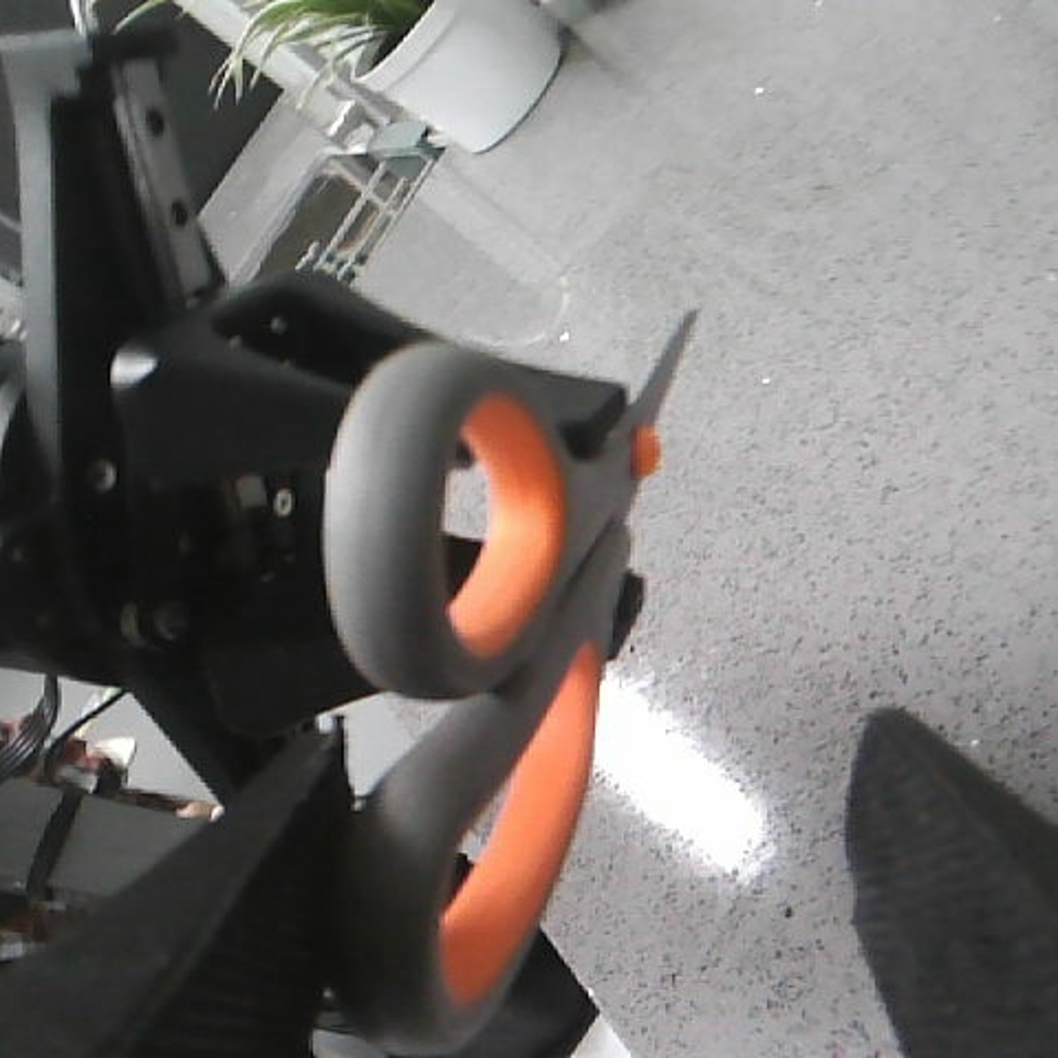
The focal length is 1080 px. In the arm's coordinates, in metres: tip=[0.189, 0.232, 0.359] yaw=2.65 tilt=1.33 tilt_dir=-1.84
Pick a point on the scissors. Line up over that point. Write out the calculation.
Scissors: at (514, 649)
Where the gripper would land: (609, 799)
Gap right in the picture ≈ 0.000 m
Gap up in the picture ≈ 0.013 m
Picture right, in the arm's axes = (cos(yaw), sin(yaw)) = (cos(2.65), sin(2.65)) = (-0.882, 0.472)
Picture up, in the arm's axes = (-sin(yaw), cos(yaw)) = (-0.472, -0.882)
Move = gap right * picture right + gap up * picture up = 0.000 * (-0.882, 0.472) + 0.013 * (-0.472, -0.882) = (-0.006, -0.011) m
Goal = tip + move = (0.189, 0.232) + (-0.006, -0.011) = (0.183, 0.221) m
Length of the move = sqrt((-0.006)^2 + (-0.011)^2) = 0.013 m
Lined up before moving (within 0.02 m)? 0.013 < 0.02, so yes
